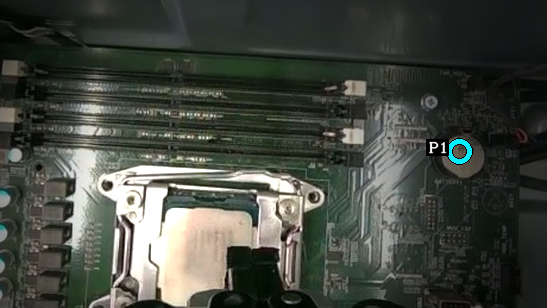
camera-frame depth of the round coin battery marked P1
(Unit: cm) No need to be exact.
It's roughly 21 centimeters from the lens.
